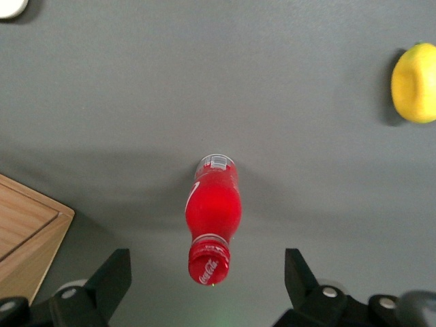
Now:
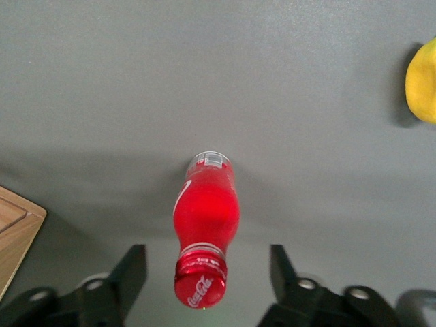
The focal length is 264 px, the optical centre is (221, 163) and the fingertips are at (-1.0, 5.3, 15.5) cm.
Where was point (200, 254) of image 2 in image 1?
[208, 243]
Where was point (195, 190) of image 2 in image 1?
[202, 190]
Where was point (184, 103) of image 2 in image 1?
[190, 111]
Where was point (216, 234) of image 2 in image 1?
[221, 227]
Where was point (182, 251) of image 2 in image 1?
[194, 240]
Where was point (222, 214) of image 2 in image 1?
[226, 210]
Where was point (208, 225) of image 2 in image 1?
[214, 220]
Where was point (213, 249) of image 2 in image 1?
[218, 239]
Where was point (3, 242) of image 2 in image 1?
[41, 239]
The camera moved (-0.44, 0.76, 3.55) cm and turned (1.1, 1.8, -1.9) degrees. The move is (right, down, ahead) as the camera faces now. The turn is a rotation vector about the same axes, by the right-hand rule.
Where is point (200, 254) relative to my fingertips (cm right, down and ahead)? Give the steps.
In image 1: (208, 243)
Lens distortion: small
Without the rotation = (208, 243) rotated by (-1.1, -1.8, 1.9) degrees = (197, 248)
Parallax in y = 248 - 254 = -6 px, too small to triangulate
Depth by eye ≈ 13.5 cm
Right of the camera = (x - centre x) * depth / focal length = (200 - 221) * 13.5 / 264 = -1.1 cm
Down from the camera = (y - centre y) * depth / focal length = (254 - 163) * 13.5 / 264 = 4.7 cm
From the fingertips = (right, down, depth) - fingertips = (-1.1, 4.7, 13.5) - (-1.0, 5.3, 15.5) = (-0.1, -0.6, -2.0) cm
If I closed now, would that point be between the fingertips? yes
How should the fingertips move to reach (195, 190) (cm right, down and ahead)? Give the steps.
In image 1: (202, 190)
Lens distortion: small
Without the rotation = (202, 190) rotated by (-1.1, -1.8, 1.9) degrees = (193, 194)
Parallax in y = 194 - 190 = 4 px, too small to triangulate
Depth by eye ≈ 18.5 cm
Right of the camera = (x - centre x) * depth / focal length = (195 - 221) * 18.5 / 264 = -1.8 cm
Down from the camera = (y - centre y) * depth / focal length = (190 - 163) * 18.5 / 264 = 1.9 cm
From the fingertips = (right, down, depth) - fingertips = (-1.8, 1.9, 18.5) - (-1.0, 5.3, 15.5) = (-0.8, -3.4, 3.0) cm
If I closed now, would that point be between the fingertips? no
